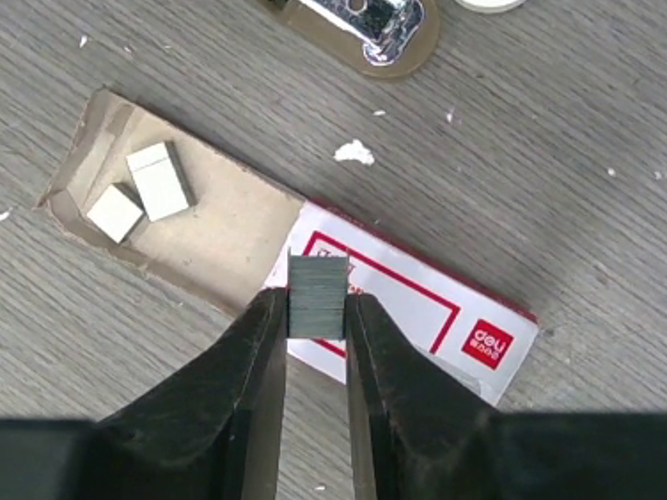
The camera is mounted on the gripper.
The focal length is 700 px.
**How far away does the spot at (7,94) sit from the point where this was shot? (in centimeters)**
19.7

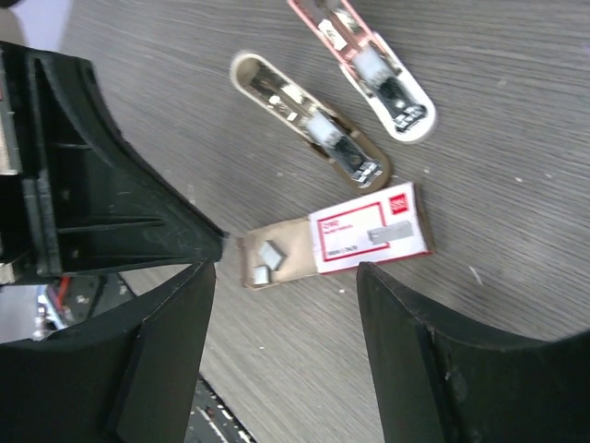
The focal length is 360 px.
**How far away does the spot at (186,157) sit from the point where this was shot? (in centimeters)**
33.2

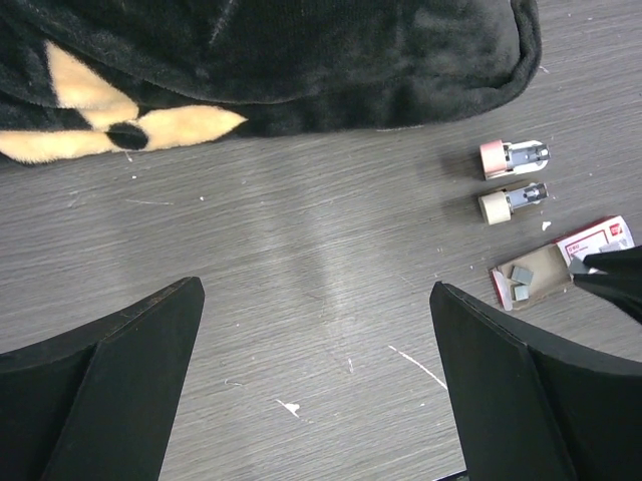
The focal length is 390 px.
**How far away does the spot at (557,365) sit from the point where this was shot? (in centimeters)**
7.2

